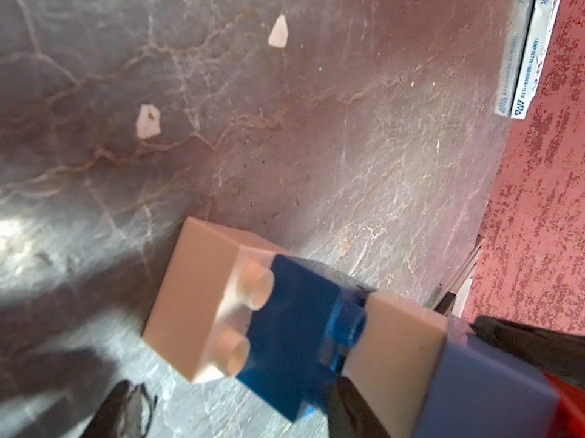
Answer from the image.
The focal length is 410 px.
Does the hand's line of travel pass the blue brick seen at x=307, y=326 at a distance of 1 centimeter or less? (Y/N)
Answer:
N.
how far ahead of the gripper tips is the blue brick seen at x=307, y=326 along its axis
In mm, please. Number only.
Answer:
10
